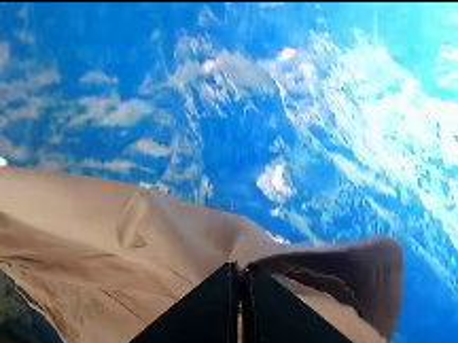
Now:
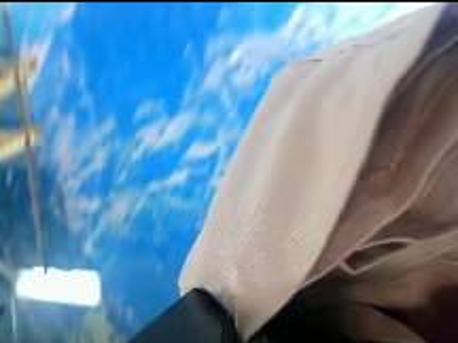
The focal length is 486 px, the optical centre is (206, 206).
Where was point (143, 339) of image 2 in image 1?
on the gripper
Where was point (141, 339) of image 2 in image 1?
on the gripper
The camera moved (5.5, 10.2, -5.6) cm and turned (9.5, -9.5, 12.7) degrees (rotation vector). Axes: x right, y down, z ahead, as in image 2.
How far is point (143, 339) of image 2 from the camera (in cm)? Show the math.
Match in image 1: it moves with the camera, so can't triangulate
Depth by eye ≈ 10.6 cm
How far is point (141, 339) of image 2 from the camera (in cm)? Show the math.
Match in image 1: it moves with the camera, so can't triangulate
Depth by eye ≈ 10.6 cm
